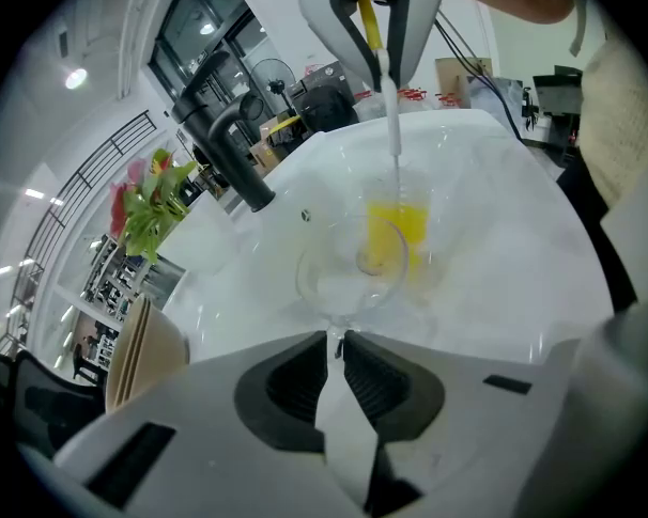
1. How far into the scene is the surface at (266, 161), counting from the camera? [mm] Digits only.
2078
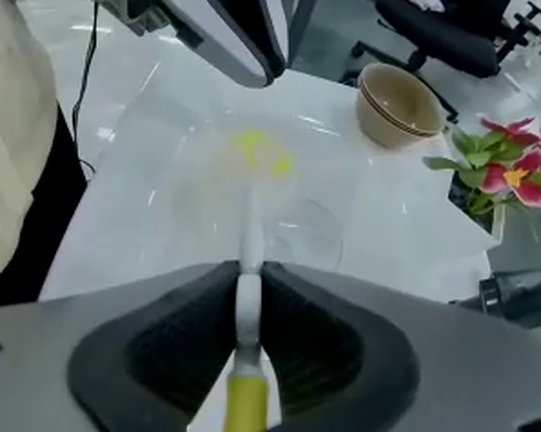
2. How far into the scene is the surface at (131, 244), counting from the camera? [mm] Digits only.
207
